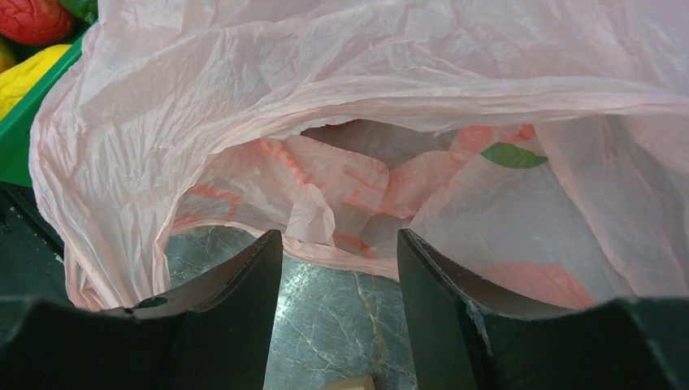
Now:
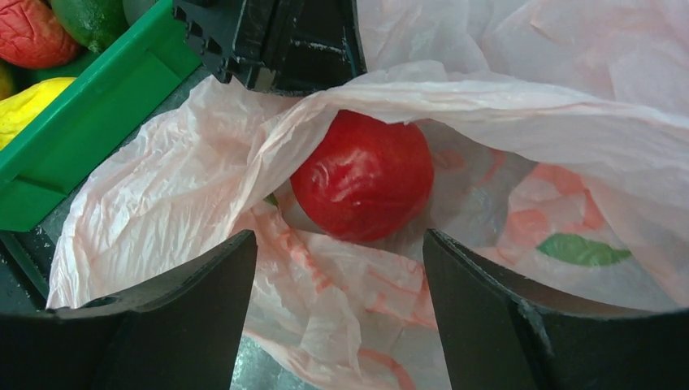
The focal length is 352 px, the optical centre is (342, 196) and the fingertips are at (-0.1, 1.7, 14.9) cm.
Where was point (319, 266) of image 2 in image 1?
[300, 166]
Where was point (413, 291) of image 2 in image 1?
[381, 187]
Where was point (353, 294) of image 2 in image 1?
[331, 190]
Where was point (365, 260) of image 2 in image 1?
[341, 161]
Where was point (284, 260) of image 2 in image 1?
[266, 161]
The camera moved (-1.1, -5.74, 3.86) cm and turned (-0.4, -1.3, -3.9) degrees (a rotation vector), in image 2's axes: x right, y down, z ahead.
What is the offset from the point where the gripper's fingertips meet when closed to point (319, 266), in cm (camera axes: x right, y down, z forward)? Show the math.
Match in image 1: (300, 166)
Lens distortion: small
With the camera's turn undone = (300, 166) rotated by (0.4, 1.3, 3.9) degrees = (310, 161)
Parallax in y = 161 - 266 = -105 px
Pixels from centre = 161 - 196 = -35 px
Depth = (focal length · move down - pixels from centre · move ahead) / parallax = (352 · (-5.74) - (-35) · 3.86) / (-105) = (-2020.48 - (-135.1)) / (-105) = -1885.38 / (-105) = 18.0 cm
Right of the camera = (x - centre x) · depth / focal length = (319 - 342) · 18.0 / 352 = -1.2 cm
Down from the camera = (y - centre y) · depth / focal length = (266 - 196) · 18.0 / 352 = 3.6 cm
From the fingertips = (right, down, depth) - fingertips = (-1.2, 3.6, 18.0) - (-0.1, 1.7, 14.9) = (-1.1, 1.9, 3.1) cm
Is that point where the fingertips would close? no
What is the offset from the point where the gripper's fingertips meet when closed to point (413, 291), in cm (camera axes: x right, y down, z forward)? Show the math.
Match in image 1: (381, 187)
Lens distortion: small
With the camera's turn undone = (381, 187) rotated by (0.4, 1.3, 3.9) degrees = (390, 187)
Parallax in y = 187 - 291 = -104 px
Pixels from centre = 187 - 196 = -9 px
Depth = (focal length · move down - pixels from centre · move ahead) / parallax = (352 · (-5.74) - (-9) · 3.86) / (-104) = (-2020.48 - (-34.74)) / (-104) = -1985.74 / (-104) = 19.1 cm
Right of the camera = (x - centre x) · depth / focal length = (413 - 342) · 19.1 / 352 = 3.9 cm
Down from the camera = (y - centre y) · depth / focal length = (291 - 196) · 19.1 / 352 = 5.2 cm
From the fingertips = (right, down, depth) - fingertips = (3.9, 5.2, 19.1) - (-0.1, 1.7, 14.9) = (4.0, 3.5, 4.2) cm
Is that point where the fingertips would close? no
